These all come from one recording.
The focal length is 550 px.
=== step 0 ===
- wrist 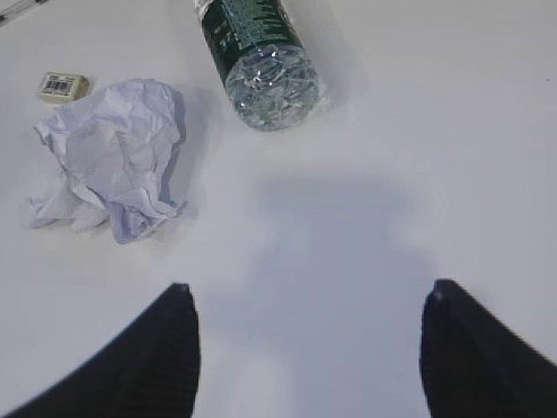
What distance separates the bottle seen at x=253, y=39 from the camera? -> 34.4 centimetres
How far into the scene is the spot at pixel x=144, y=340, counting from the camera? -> 9.3 centimetres
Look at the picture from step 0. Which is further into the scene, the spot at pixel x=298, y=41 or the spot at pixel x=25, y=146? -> The spot at pixel x=25, y=146
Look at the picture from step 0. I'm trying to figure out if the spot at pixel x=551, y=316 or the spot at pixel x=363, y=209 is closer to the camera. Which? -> The spot at pixel x=551, y=316
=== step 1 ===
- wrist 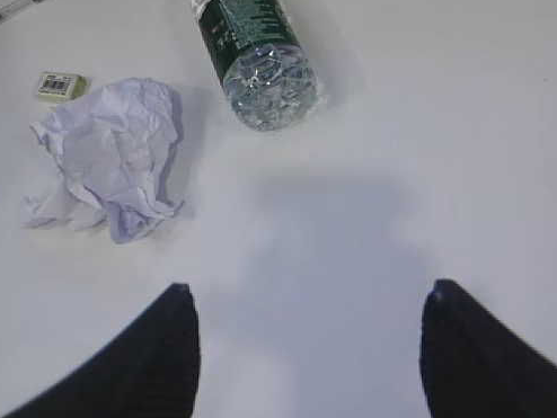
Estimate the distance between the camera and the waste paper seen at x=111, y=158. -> 35.1 centimetres
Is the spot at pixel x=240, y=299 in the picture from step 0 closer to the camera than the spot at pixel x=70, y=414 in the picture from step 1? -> No
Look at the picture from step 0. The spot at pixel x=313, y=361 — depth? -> 32.9 centimetres
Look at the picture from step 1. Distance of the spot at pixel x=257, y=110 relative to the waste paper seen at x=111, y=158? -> 9.6 centimetres
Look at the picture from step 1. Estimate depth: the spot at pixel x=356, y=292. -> 33.5 centimetres
